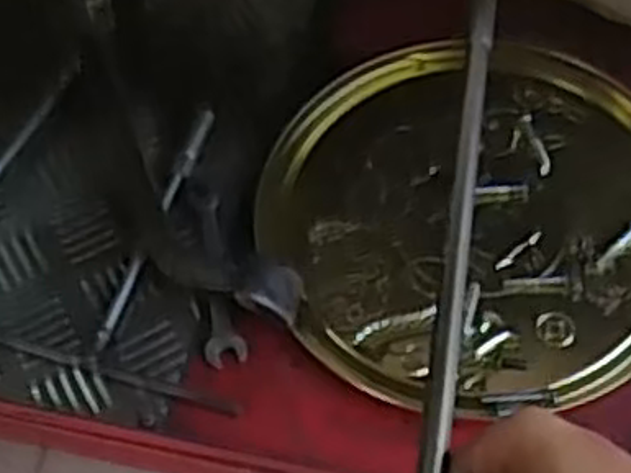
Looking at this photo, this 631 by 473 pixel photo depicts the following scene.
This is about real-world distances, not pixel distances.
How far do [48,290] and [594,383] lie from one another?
0.321 meters

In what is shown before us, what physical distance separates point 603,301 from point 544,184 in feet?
0.291

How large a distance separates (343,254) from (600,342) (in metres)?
0.160

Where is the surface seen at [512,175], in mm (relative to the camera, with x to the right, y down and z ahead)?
(122, -38, 667)

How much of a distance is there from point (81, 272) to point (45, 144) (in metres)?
0.096

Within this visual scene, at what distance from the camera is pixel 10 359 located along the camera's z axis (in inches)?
24.94

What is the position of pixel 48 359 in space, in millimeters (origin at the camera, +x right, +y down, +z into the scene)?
(-149, 70, 627)

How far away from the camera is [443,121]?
680 millimetres

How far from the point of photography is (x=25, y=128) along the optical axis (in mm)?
709

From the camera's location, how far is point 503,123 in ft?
2.250

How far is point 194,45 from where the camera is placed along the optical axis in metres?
0.752

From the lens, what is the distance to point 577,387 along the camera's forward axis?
0.588 metres

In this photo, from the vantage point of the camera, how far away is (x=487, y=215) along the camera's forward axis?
65.3 cm

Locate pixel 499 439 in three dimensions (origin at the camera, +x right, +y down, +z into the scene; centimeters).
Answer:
(5.6, 6.2, 32.1)

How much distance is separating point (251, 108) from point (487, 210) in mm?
168

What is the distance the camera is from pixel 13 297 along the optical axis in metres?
0.653

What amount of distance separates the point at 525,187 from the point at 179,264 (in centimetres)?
21.3

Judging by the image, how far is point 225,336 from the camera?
625 mm
